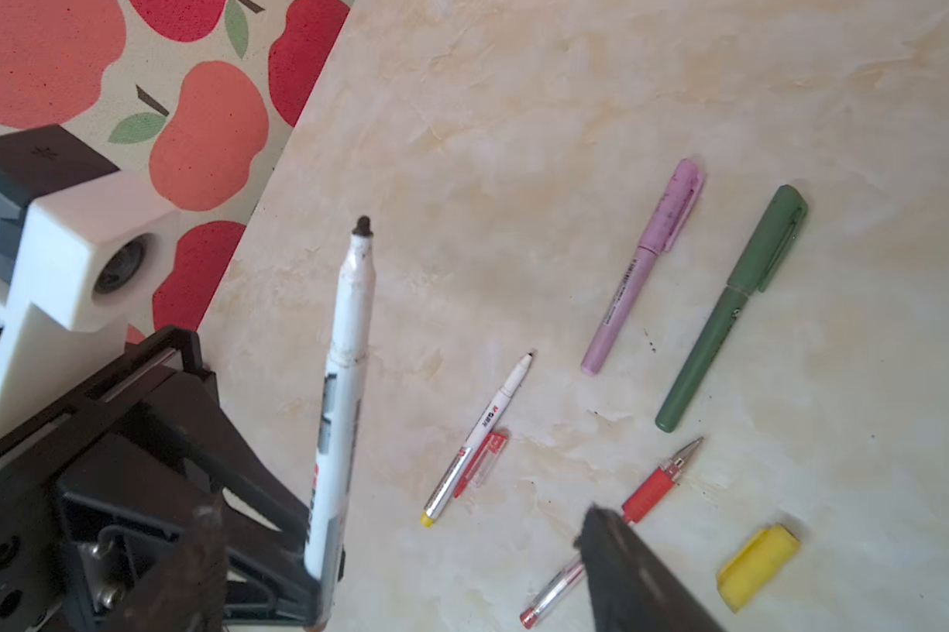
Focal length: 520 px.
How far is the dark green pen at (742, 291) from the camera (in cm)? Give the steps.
Real size ≈ 13.7 cm
Edges: (667, 431), (798, 191)
Apparent size = sqrt((798 - 667)^2 + (431 - 191)^2) = 273 px
Depth = focal length * real size / apparent size = 520 * 13.7 / 273 = 26.1 cm
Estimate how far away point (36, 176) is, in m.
0.13
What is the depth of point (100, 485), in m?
0.15
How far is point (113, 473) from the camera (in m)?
0.15
